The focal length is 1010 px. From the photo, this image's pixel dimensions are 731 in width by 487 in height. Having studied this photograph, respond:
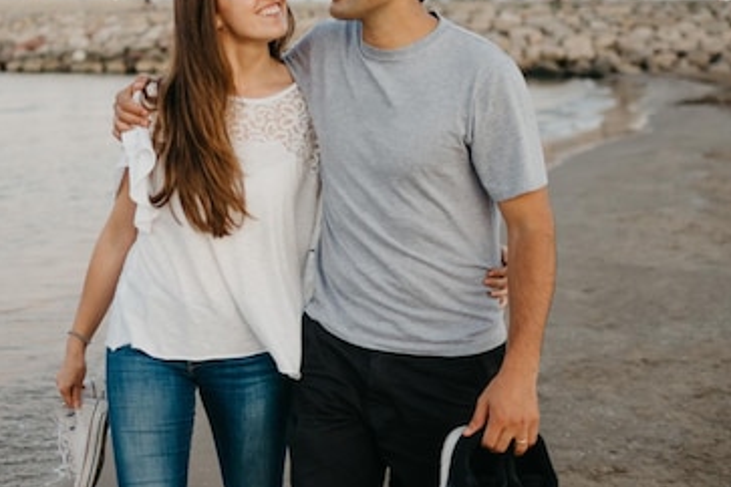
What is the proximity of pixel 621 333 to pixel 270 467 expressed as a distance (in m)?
3.97

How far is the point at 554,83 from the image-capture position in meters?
41.0

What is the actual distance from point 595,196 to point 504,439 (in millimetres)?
9462

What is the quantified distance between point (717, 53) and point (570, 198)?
35186mm

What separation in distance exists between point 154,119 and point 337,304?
71 centimetres

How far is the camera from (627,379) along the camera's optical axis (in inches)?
215

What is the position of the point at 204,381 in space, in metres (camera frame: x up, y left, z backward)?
(-0.37, 0.43, -2.69)

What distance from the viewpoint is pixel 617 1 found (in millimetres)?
62306

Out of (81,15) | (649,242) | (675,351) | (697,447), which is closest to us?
(697,447)

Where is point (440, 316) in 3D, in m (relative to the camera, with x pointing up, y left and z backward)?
(-0.19, -0.19, -2.60)

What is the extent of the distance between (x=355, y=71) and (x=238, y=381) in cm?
88

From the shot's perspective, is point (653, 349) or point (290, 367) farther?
point (653, 349)

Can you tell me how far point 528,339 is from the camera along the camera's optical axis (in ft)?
8.06

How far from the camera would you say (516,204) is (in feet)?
8.05

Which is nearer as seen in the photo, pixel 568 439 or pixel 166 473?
pixel 166 473

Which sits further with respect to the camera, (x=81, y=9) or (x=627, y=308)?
(x=81, y=9)

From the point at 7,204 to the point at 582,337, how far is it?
10.3 meters

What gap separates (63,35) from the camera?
57.5 m

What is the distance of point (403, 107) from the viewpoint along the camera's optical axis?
2.53 m

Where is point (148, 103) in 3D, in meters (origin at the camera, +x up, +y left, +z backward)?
(0.38, 0.60, -2.73)

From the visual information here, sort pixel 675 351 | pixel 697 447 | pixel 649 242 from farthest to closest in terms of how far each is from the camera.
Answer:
1. pixel 649 242
2. pixel 675 351
3. pixel 697 447

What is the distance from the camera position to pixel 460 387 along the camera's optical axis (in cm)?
263

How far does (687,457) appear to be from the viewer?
14.7 ft
